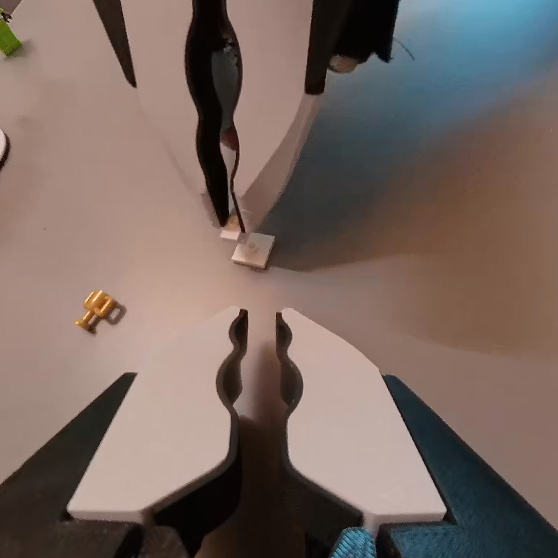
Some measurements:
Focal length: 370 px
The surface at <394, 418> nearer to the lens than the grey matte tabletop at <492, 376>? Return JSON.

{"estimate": true}

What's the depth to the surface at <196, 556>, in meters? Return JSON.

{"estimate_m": 0.117}

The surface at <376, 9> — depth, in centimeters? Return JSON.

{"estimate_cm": 13.5}

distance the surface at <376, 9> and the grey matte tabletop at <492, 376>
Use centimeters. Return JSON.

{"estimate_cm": 12.9}

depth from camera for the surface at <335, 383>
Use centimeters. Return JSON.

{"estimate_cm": 8.9}

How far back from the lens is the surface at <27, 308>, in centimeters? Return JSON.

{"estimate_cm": 18.3}

